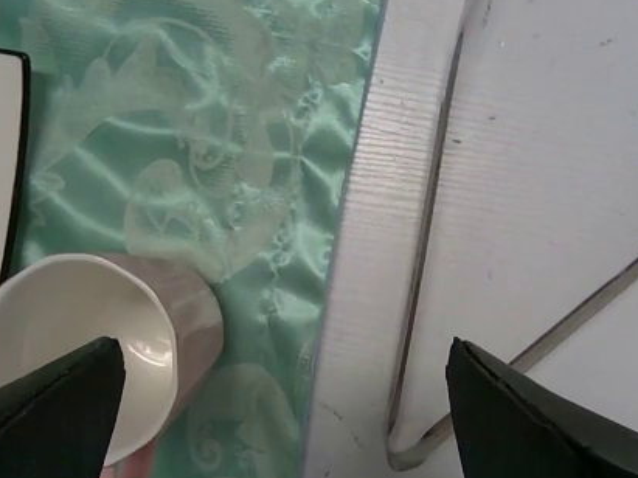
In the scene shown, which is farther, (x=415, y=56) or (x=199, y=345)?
(x=415, y=56)

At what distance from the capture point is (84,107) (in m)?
0.338

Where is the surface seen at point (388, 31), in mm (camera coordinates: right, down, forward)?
(37, -110, 333)

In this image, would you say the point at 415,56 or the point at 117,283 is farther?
the point at 415,56

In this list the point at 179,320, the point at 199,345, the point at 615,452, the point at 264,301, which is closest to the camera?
the point at 615,452

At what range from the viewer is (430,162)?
331mm

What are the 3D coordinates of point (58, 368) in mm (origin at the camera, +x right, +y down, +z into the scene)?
(-52, 26, 118)

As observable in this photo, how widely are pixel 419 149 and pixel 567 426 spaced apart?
25.2 centimetres

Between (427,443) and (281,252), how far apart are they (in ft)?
0.432

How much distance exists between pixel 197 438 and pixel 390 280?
0.138 meters

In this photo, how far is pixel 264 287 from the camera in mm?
330

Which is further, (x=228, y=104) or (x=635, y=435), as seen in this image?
(x=228, y=104)

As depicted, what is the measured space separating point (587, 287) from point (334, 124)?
6.32 inches

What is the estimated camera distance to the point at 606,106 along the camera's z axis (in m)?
0.327

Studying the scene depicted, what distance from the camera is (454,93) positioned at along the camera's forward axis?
331mm

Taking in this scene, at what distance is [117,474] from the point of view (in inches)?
9.47

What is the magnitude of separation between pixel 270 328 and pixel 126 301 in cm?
8.7

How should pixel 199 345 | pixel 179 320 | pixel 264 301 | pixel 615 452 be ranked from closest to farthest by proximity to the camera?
pixel 615 452 < pixel 179 320 < pixel 199 345 < pixel 264 301

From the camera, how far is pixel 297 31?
332mm

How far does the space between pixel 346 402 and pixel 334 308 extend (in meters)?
0.053

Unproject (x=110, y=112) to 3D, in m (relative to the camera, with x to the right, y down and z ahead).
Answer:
(-0.114, -0.069, 0.337)

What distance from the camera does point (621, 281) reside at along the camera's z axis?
323 mm

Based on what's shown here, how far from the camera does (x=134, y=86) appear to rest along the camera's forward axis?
0.337 m
